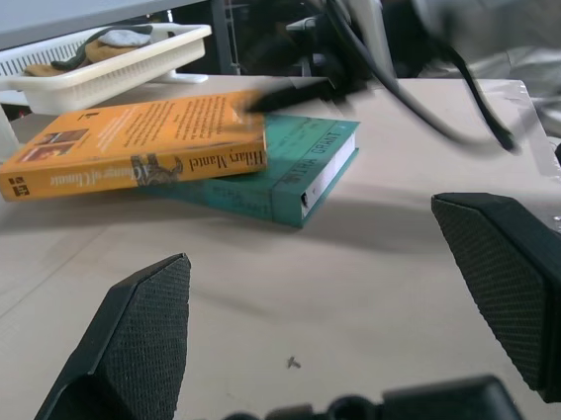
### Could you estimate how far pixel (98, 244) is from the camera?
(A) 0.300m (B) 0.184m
(A) 0.300m

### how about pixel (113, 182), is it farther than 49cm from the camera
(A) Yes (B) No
(B) No

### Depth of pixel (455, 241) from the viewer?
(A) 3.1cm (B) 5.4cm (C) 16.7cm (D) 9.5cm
(D) 9.5cm

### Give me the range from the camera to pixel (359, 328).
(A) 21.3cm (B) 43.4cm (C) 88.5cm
(A) 21.3cm

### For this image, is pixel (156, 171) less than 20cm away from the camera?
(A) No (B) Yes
(A) No

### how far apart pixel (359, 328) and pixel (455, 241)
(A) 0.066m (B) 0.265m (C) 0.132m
(C) 0.132m

